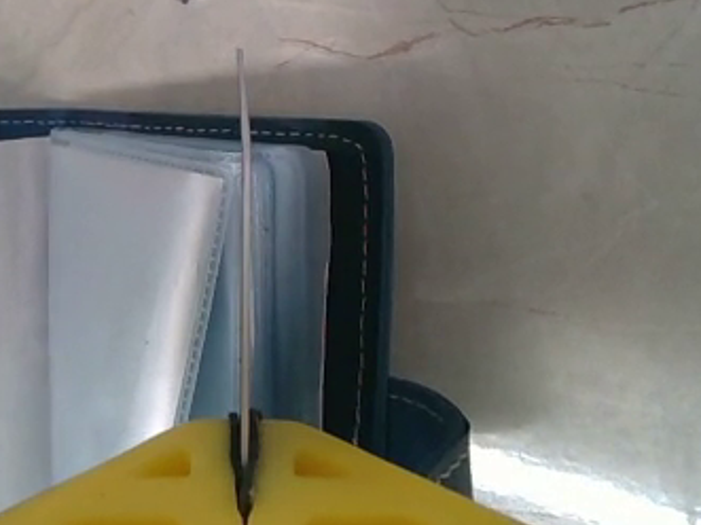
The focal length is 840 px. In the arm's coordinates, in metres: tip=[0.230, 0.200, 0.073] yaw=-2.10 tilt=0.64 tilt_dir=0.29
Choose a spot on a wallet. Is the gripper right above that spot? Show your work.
Wallet: at (407, 426)
Going straight down, the gripper lands at: (370, 372)
Gap right in the image ≈ 0.001 m
Gap up in the image ≈ -0.013 m
Image right, in the arm's axes = (cos(yaw), sin(yaw)) = (cos(-2.10), sin(-2.10)) = (-0.505, -0.863)
Image up, in the arm's axes = (-sin(yaw), cos(yaw)) = (0.863, -0.505)
Move = gap right × image right + gap up × image up = 0.001 × (-0.505, -0.863) + (-0.013) × (0.863, -0.505) = (-0.012, 0.006) m
New position = tip + move = (0.230, 0.200) + (-0.012, 0.006) = (0.218, 0.206) m
Distance to move = √((-0.012)² + 0.006²) = 0.013 m
Lined up (within 0.02 m)? 0.013 < 0.02, so yes
